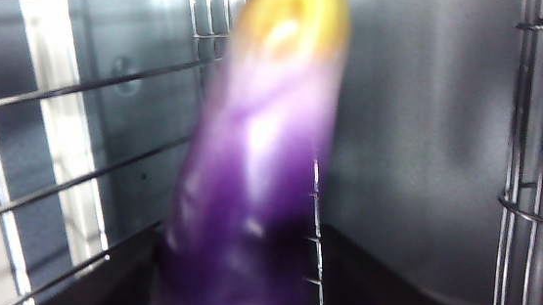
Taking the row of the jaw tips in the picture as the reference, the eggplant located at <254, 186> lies above it.
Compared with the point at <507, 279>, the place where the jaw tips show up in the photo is higher.
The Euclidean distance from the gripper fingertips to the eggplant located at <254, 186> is 2.3 cm.
